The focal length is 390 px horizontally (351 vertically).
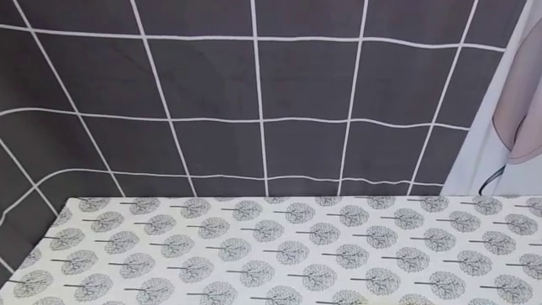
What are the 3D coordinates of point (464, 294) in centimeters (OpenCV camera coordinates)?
(26.1, 21.3, 48.4)

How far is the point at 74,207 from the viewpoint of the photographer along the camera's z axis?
27.03 inches

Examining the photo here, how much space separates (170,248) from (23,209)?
8.56 inches

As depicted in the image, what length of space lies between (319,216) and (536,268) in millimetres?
331

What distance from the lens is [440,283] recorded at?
502mm

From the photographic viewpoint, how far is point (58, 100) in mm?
569

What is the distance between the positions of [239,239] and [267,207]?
83 millimetres

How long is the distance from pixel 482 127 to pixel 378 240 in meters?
0.240

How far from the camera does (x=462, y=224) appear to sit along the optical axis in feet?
1.932

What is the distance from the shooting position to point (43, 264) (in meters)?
0.591

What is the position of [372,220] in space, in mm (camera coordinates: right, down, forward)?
(164, 121, 617)

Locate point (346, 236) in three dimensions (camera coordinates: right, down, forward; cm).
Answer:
(11.8, 14.5, 59.2)

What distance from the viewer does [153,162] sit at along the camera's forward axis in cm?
64.3

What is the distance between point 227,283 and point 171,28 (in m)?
0.361

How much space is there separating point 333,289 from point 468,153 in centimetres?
31.0

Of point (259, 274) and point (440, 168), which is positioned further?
point (440, 168)

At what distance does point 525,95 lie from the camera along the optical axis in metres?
0.543

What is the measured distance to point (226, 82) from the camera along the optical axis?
53.4cm

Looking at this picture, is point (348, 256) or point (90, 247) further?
point (90, 247)

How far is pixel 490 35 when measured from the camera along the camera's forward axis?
469mm
